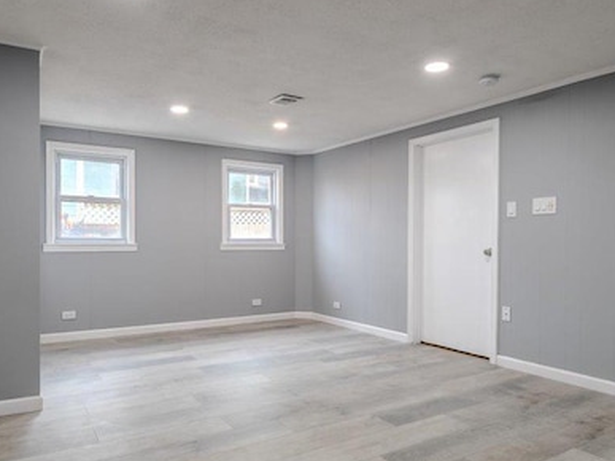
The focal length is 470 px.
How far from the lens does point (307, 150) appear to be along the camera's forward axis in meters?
6.68

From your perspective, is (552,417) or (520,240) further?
(520,240)

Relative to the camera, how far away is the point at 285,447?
2.55 meters

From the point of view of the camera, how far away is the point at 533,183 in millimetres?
4133

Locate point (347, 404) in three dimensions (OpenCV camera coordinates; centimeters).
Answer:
(26, 119, 323)

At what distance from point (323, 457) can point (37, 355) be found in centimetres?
197

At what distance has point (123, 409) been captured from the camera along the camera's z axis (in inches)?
120

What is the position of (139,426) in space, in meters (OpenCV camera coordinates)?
(-1.02, 1.19, 2.78)

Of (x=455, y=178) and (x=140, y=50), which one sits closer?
(x=140, y=50)

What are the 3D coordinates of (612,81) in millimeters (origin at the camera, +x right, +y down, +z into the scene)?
(2230, -1085, 3640)

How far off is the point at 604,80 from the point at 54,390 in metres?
4.70

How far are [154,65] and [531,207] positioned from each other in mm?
3243

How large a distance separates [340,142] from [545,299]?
10.4 ft

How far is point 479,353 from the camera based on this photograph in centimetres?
465

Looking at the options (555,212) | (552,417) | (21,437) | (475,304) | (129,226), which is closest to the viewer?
(21,437)

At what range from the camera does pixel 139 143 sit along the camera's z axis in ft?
18.3

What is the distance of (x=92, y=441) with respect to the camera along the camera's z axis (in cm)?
256

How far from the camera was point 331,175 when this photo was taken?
6505 millimetres

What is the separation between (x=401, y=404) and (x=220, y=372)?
1.54 meters

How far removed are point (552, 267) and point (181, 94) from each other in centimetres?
342

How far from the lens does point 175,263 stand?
5.81 meters

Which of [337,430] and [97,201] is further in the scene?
[97,201]

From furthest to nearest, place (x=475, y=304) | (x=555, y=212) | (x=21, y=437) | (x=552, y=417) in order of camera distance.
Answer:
(x=475, y=304), (x=555, y=212), (x=552, y=417), (x=21, y=437)
